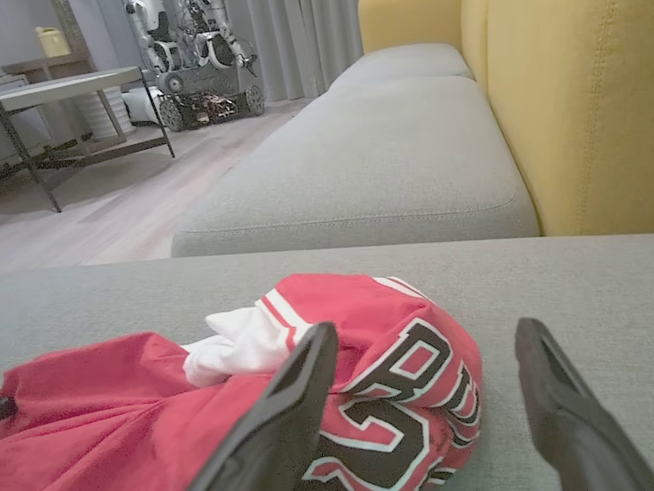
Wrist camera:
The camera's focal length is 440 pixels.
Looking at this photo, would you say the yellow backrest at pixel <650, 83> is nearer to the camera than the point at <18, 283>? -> Yes
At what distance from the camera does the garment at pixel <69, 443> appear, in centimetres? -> 21.2 centimetres
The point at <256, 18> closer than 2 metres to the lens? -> No
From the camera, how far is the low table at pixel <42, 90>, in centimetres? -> 209.4 centimetres
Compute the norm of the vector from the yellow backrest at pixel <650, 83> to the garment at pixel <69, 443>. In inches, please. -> 22.2 inches
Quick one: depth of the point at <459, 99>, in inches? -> 44.2 inches
